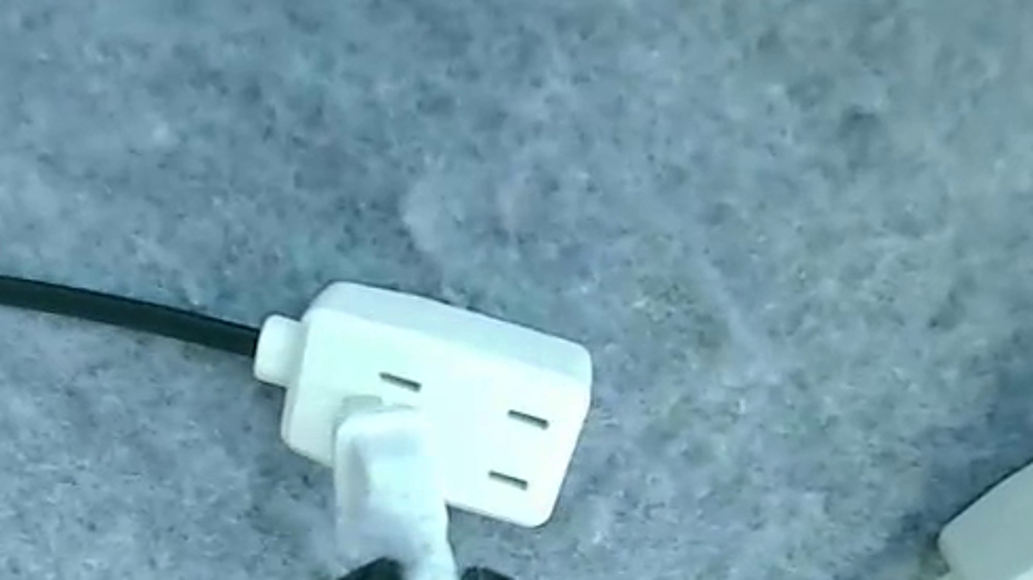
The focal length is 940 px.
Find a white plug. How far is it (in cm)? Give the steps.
Position in the image: (498, 389)
Opposite edges: (259, 349), (575, 442)
Span in the image = sqrt((575 - 259)^2 + (442 - 349)^2) = 329 px
Actual span: about 5.8 cm
Distance = focal length * actual span / span in the image = 940 * 5.8 / 329 = 16.6 cm
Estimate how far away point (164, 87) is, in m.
0.155
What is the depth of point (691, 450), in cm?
17.9
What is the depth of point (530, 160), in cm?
15.9
